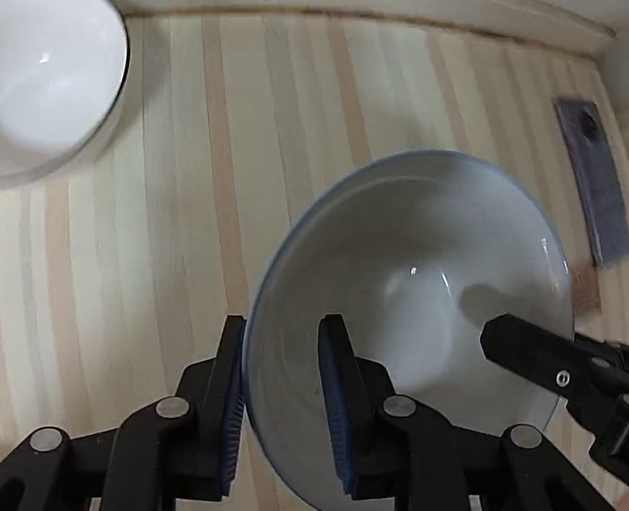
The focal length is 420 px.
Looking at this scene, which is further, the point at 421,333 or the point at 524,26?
the point at 524,26

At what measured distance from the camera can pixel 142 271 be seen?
8.12 inches

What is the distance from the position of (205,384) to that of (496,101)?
30.5 cm

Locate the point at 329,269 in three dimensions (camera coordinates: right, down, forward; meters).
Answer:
(0.005, 0.005, 0.153)

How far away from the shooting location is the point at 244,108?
9.10 inches

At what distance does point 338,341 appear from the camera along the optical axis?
0.343 ft

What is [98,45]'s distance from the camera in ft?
0.628

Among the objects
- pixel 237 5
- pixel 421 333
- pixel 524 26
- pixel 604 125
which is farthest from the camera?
pixel 604 125

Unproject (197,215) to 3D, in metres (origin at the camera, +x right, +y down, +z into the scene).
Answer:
(-0.063, -0.021, 0.218)

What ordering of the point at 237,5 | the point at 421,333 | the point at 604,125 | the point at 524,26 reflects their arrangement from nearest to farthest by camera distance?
1. the point at 421,333
2. the point at 237,5
3. the point at 524,26
4. the point at 604,125

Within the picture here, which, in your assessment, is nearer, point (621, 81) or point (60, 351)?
point (60, 351)

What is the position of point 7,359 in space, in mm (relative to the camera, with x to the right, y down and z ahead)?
(-164, 62, 177)

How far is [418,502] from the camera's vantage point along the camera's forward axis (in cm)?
5.7

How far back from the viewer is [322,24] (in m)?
0.253

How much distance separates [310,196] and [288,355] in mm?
118

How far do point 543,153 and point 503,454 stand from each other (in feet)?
1.006

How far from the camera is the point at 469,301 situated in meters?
0.164

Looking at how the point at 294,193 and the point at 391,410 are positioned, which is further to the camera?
the point at 294,193

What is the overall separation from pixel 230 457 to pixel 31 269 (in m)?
0.176

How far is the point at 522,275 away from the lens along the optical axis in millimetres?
161

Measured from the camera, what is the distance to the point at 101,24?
17.8 centimetres

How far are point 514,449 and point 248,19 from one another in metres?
0.267

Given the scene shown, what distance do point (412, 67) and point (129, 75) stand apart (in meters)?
0.192
